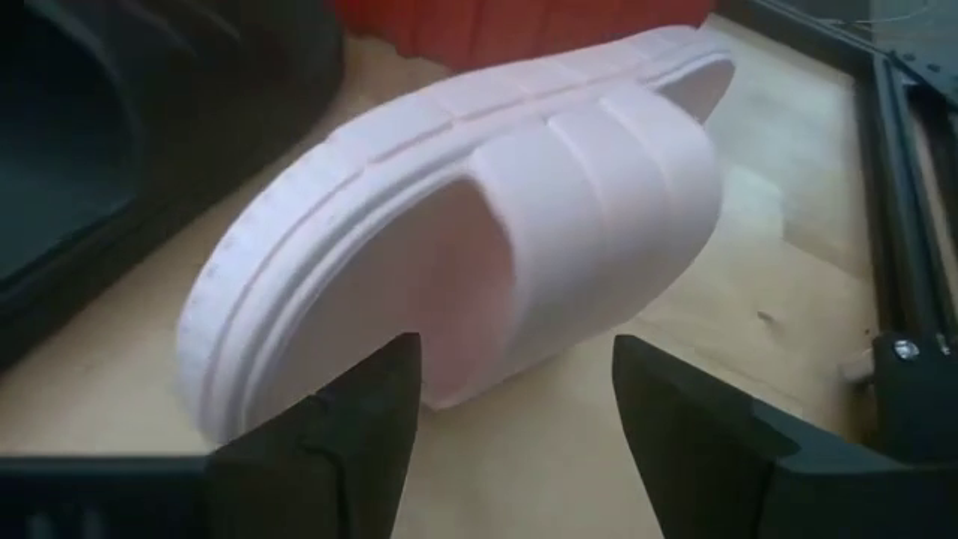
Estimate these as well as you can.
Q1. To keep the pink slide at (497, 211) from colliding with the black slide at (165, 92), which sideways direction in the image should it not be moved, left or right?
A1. left

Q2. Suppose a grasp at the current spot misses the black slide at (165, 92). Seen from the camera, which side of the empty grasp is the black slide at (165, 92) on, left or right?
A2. left

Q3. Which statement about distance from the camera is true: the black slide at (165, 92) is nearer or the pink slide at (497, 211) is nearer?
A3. the pink slide is nearer

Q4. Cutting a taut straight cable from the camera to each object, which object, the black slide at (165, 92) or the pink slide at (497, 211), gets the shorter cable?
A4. the pink slide

